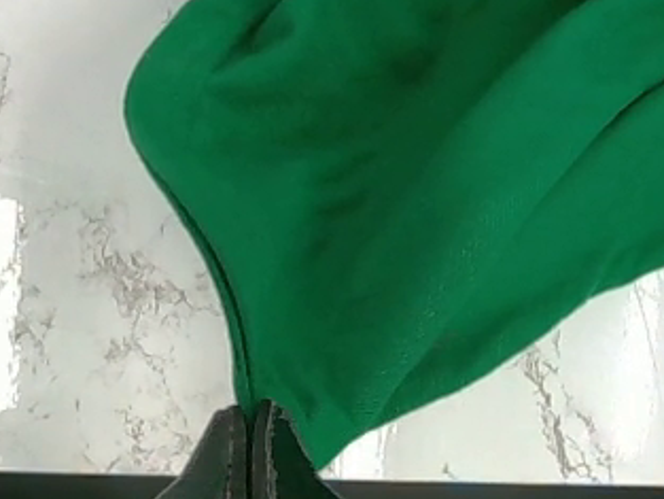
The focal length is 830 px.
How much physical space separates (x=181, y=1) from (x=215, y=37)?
4.2 cm

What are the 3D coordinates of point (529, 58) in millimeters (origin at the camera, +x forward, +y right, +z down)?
(285, 64, -62)

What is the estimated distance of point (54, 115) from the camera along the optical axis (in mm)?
311

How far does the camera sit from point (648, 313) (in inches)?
14.51

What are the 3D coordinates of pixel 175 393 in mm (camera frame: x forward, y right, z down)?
(321, -62, 57)

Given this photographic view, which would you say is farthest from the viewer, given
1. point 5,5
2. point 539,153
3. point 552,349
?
point 552,349

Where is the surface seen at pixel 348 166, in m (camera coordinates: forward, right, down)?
(0.310, 0.006, -0.030)

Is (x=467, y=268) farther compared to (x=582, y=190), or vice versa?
(x=582, y=190)

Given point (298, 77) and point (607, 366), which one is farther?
point (607, 366)

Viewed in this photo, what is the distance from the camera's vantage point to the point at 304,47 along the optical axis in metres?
0.293

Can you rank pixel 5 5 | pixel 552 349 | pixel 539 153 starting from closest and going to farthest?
pixel 539 153
pixel 5 5
pixel 552 349

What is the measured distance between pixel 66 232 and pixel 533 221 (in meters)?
0.174

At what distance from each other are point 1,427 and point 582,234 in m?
0.234

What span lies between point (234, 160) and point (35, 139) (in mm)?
79

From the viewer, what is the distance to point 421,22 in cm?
31.4

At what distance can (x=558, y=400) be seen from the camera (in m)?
0.359

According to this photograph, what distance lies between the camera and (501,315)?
32.9 cm

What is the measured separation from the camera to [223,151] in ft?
0.964

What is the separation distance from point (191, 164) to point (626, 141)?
0.513 feet

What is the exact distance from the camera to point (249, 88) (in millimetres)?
292

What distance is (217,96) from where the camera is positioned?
0.290m

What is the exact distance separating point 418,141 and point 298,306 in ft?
0.247

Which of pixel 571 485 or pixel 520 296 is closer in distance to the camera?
pixel 520 296
